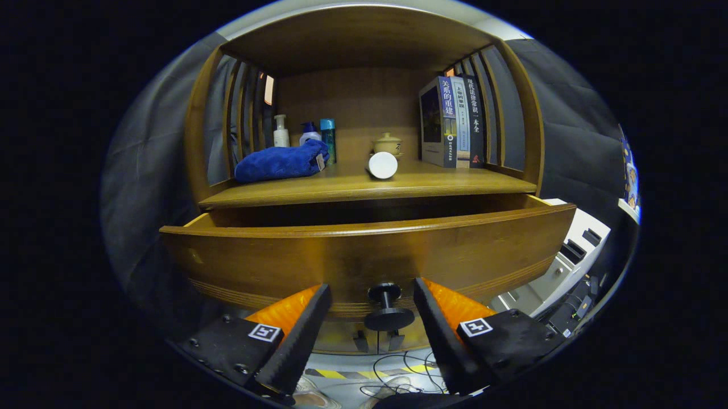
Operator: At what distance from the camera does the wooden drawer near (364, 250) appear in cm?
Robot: Looks like 12.9 cm.
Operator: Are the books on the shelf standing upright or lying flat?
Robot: The books are standing upright.
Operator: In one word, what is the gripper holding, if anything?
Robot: Nothing
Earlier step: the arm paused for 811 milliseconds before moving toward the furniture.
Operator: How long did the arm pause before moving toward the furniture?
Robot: The arm paused for 811 milliseconds.
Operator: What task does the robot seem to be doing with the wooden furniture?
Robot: Opening or closing a drawer
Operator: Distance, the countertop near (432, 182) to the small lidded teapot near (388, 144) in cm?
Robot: 26.2 cm
